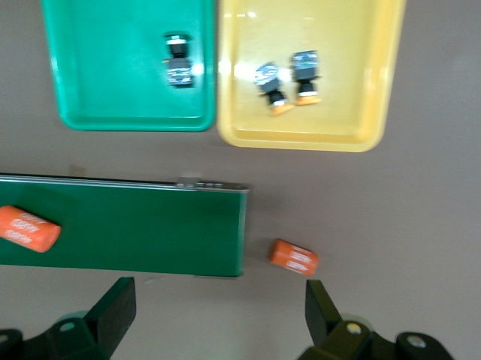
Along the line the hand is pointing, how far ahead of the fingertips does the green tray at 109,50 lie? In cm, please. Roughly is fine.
Approximately 33 centimeters.

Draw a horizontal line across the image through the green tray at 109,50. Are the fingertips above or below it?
Below.

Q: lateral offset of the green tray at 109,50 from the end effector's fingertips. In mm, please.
Left 199 millimeters.

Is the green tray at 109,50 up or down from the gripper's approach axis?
Up.

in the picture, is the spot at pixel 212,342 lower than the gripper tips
Yes.

